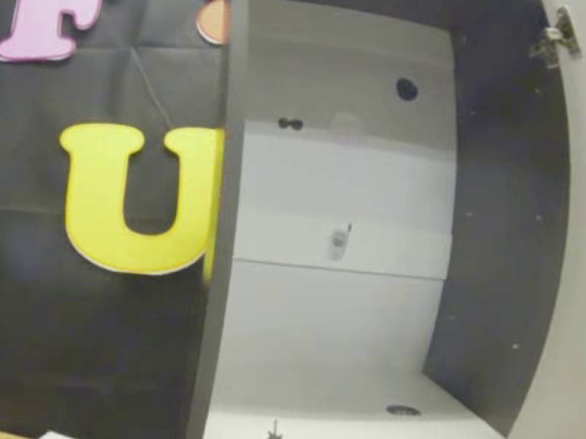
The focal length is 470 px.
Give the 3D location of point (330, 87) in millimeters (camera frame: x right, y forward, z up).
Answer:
(74, 737, 239)

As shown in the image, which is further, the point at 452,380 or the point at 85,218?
the point at 85,218

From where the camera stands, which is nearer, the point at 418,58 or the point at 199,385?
the point at 199,385

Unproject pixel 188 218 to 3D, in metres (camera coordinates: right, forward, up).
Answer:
(-0.199, 0.872, 0.002)

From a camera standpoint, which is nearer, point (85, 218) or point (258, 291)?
point (258, 291)

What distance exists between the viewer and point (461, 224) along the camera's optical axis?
0.73 metres

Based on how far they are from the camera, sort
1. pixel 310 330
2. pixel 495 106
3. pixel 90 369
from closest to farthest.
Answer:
pixel 495 106, pixel 310 330, pixel 90 369

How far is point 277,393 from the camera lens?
587mm

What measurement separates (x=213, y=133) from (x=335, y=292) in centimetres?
42.3

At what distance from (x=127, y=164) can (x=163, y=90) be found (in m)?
0.20

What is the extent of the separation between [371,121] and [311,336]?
399 millimetres

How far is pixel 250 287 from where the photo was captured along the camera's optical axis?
2.316 feet

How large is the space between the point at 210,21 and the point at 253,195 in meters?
0.54

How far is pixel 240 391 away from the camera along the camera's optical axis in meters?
0.57

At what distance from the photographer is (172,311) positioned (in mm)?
860

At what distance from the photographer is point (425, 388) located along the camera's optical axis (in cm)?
67.5

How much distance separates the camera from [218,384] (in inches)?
22.95

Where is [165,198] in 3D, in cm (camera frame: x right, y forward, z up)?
(-24.8, 88.1, 4.8)

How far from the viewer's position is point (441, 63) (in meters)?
0.78

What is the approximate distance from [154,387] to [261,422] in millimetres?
457

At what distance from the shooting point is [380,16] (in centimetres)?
76.0

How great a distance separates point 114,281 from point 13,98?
1.648 ft

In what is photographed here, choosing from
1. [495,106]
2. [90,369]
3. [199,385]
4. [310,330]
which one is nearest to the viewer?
[199,385]
